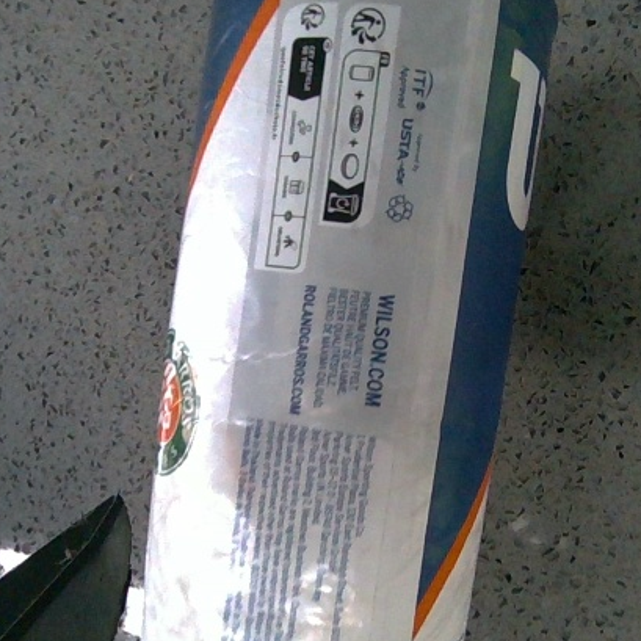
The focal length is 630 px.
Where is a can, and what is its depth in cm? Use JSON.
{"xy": [369, 127], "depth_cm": 9.4}
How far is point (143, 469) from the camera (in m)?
0.195
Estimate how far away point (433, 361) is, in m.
0.100
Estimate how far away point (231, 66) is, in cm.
10.0
